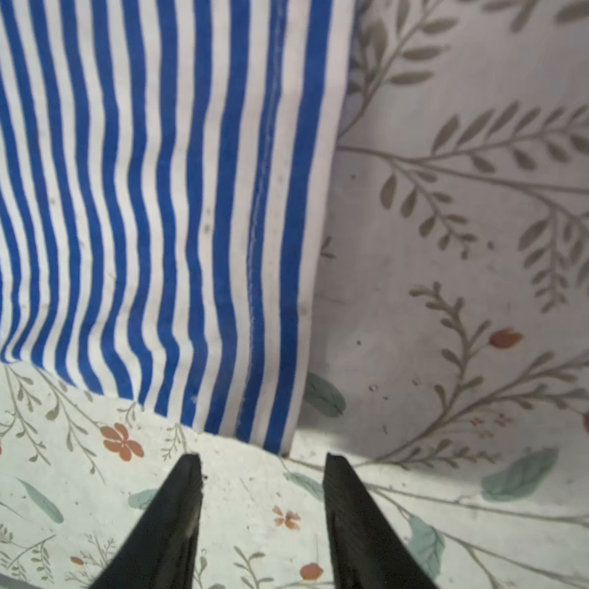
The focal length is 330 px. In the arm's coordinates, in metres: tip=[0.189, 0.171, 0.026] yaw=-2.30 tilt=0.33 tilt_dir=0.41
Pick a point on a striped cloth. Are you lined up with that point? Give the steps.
Striped cloth: pixel (62, 168)
Spot straight below the gripper: (270, 444)
Gap right in the picture ≈ -0.063 m
Gap up in the picture ≈ 0.078 m
Picture right, in the arm's axes = (cos(yaw), sin(yaw)) = (cos(-2.30), sin(-2.30)) = (-0.666, -0.746)
Picture up, in the arm's axes = (-sin(yaw), cos(yaw)) = (0.746, -0.666)
Move = gap right × picture right + gap up × picture up = -0.063 × (-0.666, -0.746) + 0.078 × (0.746, -0.666) = (0.100, -0.005) m
Target = tip + move = (0.189, 0.171) + (0.100, -0.005) = (0.289, 0.166) m
Distance to move = √(0.100² + (-0.005)²) = 0.100 m
Lined up (within 0.02 m)? 0.100 ≥ 0.02, so no
